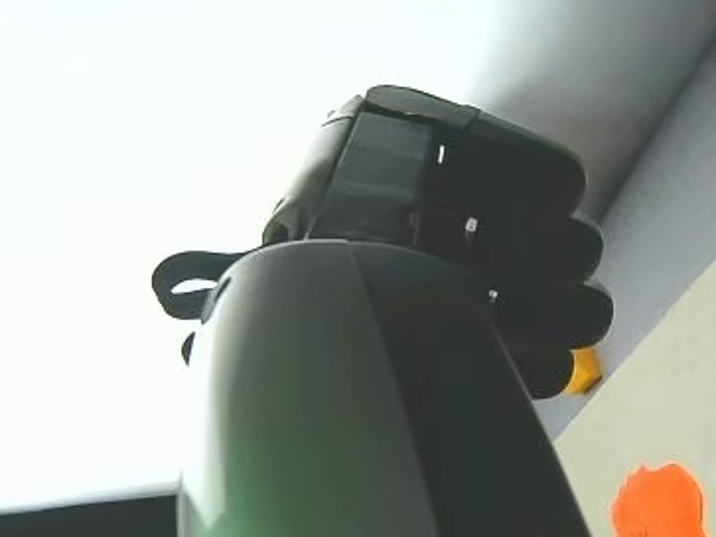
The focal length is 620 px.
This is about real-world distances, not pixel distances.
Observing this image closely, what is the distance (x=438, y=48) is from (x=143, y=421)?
38.3cm

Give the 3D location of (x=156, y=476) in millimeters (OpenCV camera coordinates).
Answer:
(-188, 196, 601)

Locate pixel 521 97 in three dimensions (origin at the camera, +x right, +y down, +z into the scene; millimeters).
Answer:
(81, -84, 308)

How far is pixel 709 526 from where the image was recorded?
272 mm

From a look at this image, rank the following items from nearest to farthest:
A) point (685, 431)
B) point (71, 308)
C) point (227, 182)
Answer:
point (685, 431), point (227, 182), point (71, 308)

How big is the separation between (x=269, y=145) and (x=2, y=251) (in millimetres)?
160

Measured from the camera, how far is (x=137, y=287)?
0.40 m

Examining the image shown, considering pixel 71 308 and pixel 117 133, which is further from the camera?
pixel 71 308

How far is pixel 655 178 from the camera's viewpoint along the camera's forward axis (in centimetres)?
32.3

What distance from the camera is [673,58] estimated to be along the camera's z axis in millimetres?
293

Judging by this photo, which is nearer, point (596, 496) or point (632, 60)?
point (632, 60)

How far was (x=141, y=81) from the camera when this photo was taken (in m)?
0.30

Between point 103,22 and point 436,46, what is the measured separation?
0.450 feet

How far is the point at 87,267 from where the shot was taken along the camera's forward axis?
38.4cm

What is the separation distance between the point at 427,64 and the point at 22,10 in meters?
0.16

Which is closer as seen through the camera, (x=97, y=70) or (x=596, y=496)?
(x=97, y=70)

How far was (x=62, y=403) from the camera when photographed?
0.49 m

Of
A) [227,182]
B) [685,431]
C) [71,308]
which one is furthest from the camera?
[71,308]

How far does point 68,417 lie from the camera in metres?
0.51

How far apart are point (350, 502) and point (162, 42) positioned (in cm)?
26.9

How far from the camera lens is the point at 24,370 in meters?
0.45

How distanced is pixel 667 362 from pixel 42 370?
40.5 cm

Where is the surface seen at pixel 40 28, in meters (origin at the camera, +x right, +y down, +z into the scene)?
(-0.124, -0.094, 0.279)
